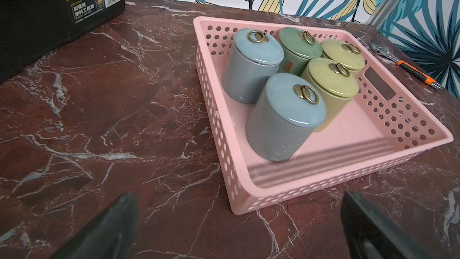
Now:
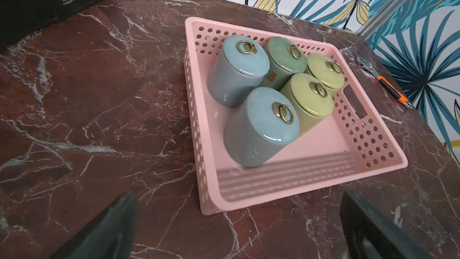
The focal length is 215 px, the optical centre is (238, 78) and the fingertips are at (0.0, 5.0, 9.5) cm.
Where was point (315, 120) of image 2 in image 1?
[342, 101]
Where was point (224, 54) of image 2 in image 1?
[236, 46]
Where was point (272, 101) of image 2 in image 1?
[293, 84]
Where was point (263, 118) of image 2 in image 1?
[286, 103]
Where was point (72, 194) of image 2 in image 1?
[95, 203]
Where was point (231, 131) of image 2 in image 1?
[253, 125]
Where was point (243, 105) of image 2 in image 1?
[261, 96]
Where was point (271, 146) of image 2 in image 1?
[299, 132]
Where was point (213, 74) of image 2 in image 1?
[226, 73]
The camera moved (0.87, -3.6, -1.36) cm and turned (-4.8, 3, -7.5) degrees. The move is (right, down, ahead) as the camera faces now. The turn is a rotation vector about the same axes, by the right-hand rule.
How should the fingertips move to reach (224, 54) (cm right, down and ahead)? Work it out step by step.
Match in image 1: (236, 46)
Lens distortion: small
Without the rotation = (236, 46) rotated by (4.8, -3, 7.5) degrees = (230, 27)
Shift in y = 27 - 54 = -27 px
Pixels from centre = 27 - 78 = -51 px
Depth = (focal length × move down - pixels from centre × move ahead) / shift = (215 × (-3.6) - (-51) × (-1.36)) / (-27) = (-774 - 69.36) / (-27) = -843.36 / (-27) = 31.2 cm
Right of the camera ≈ -2.1 cm
Down from the camera ≈ -3.3 cm
Offset = (right, down, depth) - fingertips = (-2.1, -3.3, 31.2) - (0.0, 5.0, 9.5) = (-2.1, -8.3, 21.7) cm
Between the fingers? no
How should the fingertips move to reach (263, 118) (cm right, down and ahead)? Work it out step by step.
Match in image 1: (286, 103)
Lens distortion: small
Without the rotation = (286, 103) rotated by (4.8, -3, 7.5) degrees = (272, 90)
Shift in y = 90 - 118 = -28 px
Pixels from centre = 90 - 78 = 12 px
Depth = (focal length × move down - pixels from centre × move ahead) / shift = (215 × (-3.6) - 12 × (-1.36)) / (-28) = (-774 - (-16.32)) / (-28) = -757.68 / (-28) = 27.1 cm
Right of the camera ≈ 3.2 cm
Down from the camera ≈ 4.7 cm
Offset = (right, down, depth) - fingertips = (3.2, 4.7, 27.1) - (0.0, 5.0, 9.5) = (3.2, -0.3, 17.6) cm
Between the fingers? no
